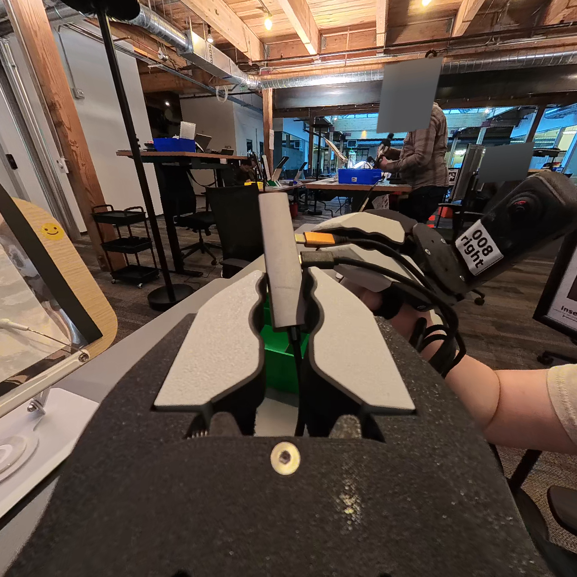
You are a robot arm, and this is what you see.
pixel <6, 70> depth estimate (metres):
2.960
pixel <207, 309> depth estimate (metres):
0.096
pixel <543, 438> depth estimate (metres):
0.302
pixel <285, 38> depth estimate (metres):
4.911
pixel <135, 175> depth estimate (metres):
4.867
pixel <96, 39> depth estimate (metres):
3.880
